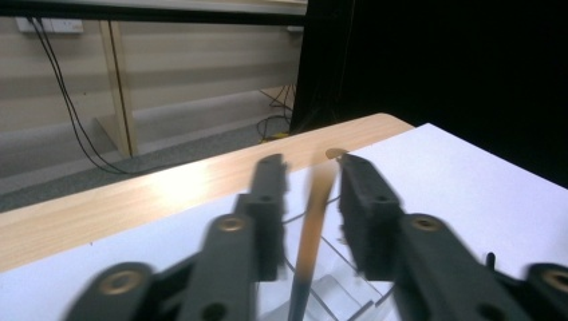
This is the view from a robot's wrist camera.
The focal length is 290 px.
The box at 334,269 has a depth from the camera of 26.7cm.
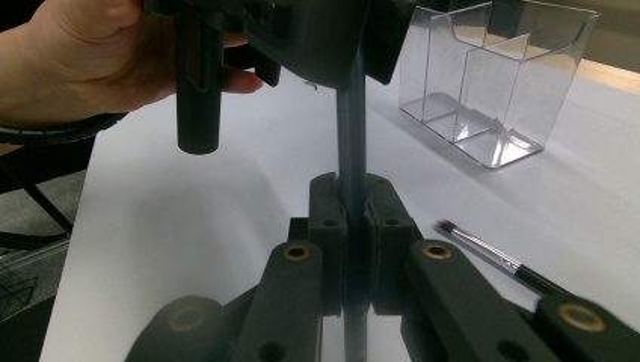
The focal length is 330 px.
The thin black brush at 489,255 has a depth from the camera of 18.9cm.
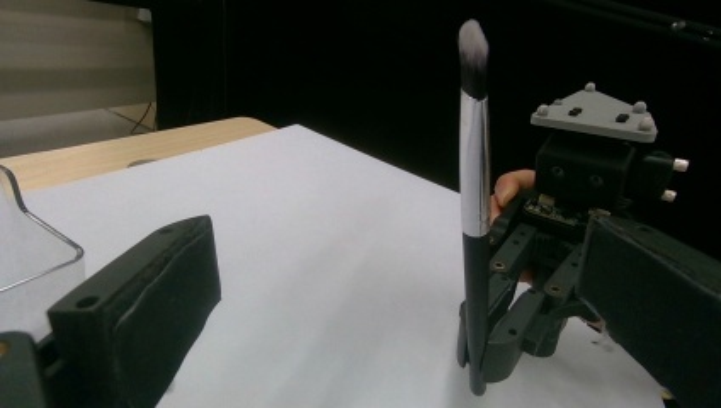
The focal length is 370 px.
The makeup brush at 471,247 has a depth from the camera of 10.4cm.
